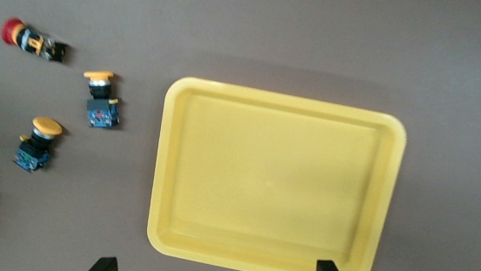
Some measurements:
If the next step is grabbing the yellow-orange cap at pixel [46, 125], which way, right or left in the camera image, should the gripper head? left
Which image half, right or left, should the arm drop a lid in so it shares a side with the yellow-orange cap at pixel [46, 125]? left
